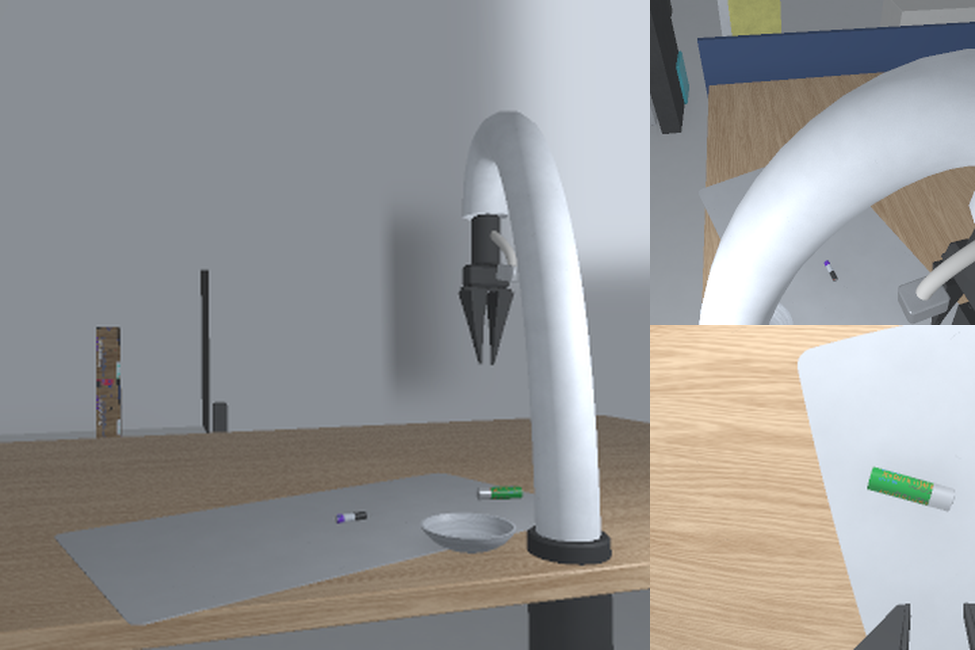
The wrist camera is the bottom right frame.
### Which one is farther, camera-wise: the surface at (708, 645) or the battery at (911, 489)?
surface at (708, 645)

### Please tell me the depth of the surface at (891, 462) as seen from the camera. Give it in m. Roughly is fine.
0.31

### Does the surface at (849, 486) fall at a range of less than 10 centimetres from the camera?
No.

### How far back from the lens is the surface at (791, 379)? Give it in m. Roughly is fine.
0.33

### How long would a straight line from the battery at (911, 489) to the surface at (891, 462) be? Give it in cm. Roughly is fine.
3

